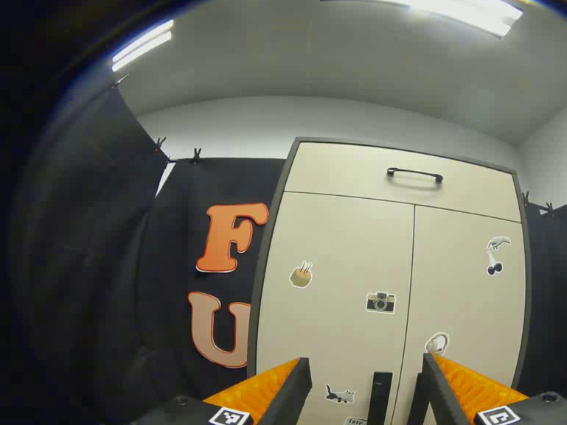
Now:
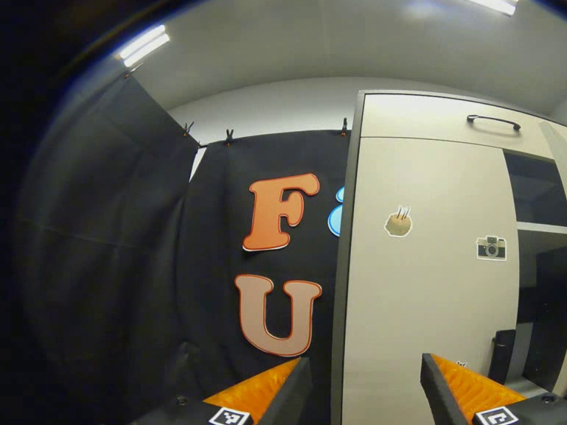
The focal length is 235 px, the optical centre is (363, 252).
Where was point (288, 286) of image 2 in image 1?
[233, 307]
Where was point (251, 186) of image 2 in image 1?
[209, 210]
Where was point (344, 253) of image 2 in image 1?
[257, 297]
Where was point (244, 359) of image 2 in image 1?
[194, 366]
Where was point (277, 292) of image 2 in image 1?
[223, 311]
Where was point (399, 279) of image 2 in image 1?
[297, 322]
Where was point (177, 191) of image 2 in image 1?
[143, 206]
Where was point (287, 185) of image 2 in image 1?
[239, 213]
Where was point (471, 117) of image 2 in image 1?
[391, 170]
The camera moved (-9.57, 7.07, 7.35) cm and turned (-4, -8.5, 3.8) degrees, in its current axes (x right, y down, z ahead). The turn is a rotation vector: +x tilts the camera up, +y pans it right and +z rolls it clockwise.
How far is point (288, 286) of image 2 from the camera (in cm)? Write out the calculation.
In image 1: (233, 307)
Lens distortion: too large to triangulate
Estimated depth ≈ 73.7 cm
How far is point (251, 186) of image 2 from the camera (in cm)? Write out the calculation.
In image 1: (209, 210)
Lens distortion: too large to triangulate
Estimated depth ≈ 82.2 cm
